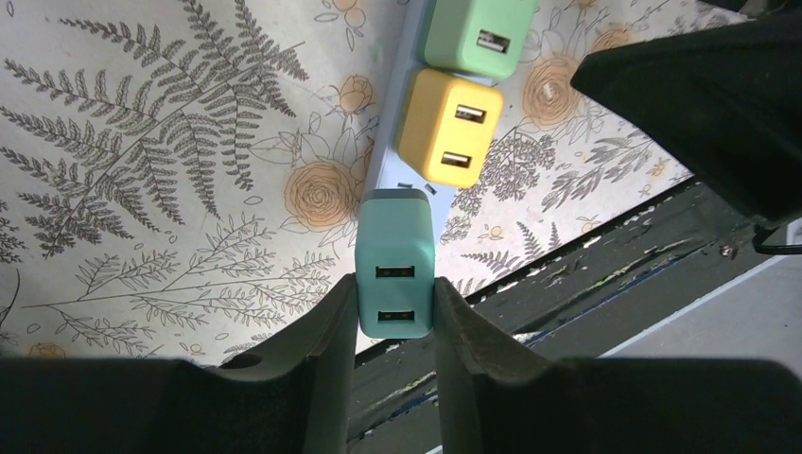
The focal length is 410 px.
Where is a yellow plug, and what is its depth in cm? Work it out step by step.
Location: (455, 106)
Edge pixels: (429, 181), (462, 78)
Size in the image = √((462 - 429)² + (181 - 78)²) = 108 px
Real size ≈ 3.9 cm
Distance = focal length × real size / size in the image = 410 × 3.9 / 108 = 14.8 cm
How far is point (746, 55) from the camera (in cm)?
10.9
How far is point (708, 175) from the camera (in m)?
0.134
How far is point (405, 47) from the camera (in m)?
0.188
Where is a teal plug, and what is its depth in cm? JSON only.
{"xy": [393, 234], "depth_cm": 12.9}
